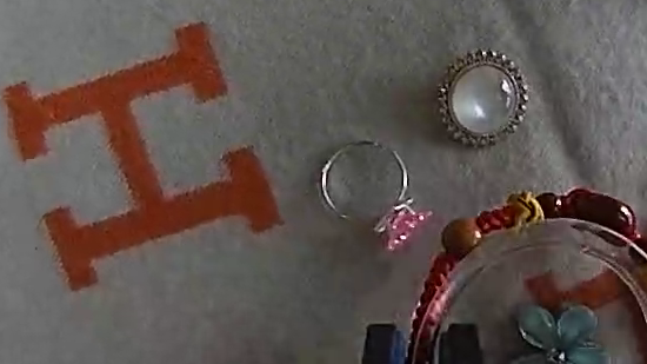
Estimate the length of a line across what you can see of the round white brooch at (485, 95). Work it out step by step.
Actual size ≈ 2.0 cm
Edges: (440, 118), (523, 77)
Size in pixels = √((523 - 440)² + (118 - 77)²) = 93 px
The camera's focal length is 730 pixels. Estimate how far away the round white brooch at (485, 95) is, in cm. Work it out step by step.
Distance = focal length · actual size / size in pixels = 730 · 2.0 / 93 = 15.7 cm
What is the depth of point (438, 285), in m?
0.131
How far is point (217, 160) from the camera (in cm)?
13.9
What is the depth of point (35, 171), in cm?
13.2
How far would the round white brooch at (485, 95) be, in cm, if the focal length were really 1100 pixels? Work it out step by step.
Distance = focal length · actual size / size in pixels = 1100 · 2.0 / 93 = 23.7 cm
